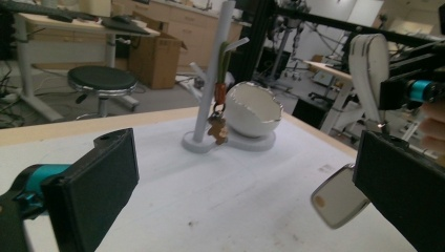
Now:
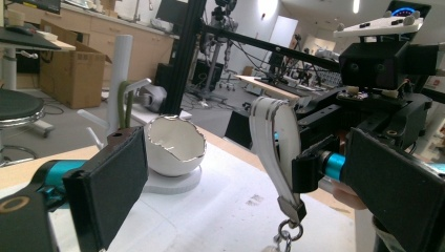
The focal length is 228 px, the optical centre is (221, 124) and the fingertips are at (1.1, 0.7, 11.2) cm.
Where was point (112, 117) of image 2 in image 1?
[212, 72]
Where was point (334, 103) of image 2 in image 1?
[429, 52]
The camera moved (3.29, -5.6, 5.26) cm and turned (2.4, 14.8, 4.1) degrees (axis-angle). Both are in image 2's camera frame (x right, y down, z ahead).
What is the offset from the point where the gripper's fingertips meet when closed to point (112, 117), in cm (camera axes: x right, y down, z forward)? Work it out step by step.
Match in image 1: (212, 72)
Lens distortion: small
Corrected for the turn = (212, 72) rotated by (-2.4, -14.8, -4.1) degrees = (148, 83)
Disparity in x = 148 - 112 = 36 px
Pixels from centre = 148 - 221 = -73 px
Depth = (focal length · move right - pixels from centre · move ahead) / disparity = (228 · 3.29 - (-73) · 5.26) / 36 = (750.12 - (-383.98)) / 36 = 1134.1 / 36 = 31.5 cm
Right of the camera ≈ -15.1 cm
Down from the camera ≈ -1.1 cm
Offset = (right, down, depth) - fingertips = (-15.1, -1.1, 31.5) - (1.1, 0.7, 11.2) = (-16.2, -1.8, 20.3) cm
Between the fingers? no
